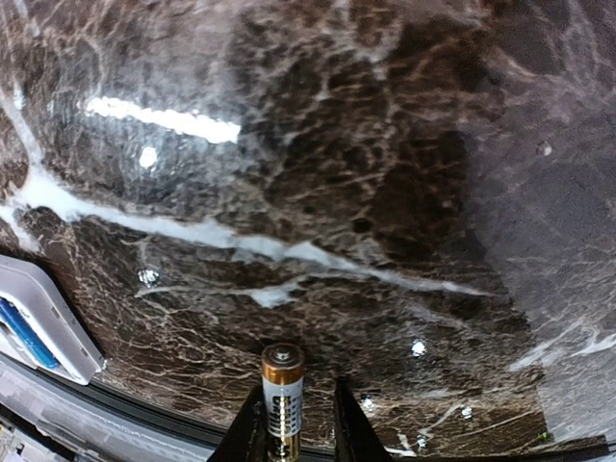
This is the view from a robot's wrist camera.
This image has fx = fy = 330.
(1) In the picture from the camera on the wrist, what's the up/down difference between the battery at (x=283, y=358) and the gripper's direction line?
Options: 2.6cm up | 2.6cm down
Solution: 2.6cm up
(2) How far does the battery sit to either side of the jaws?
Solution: 0.4cm left
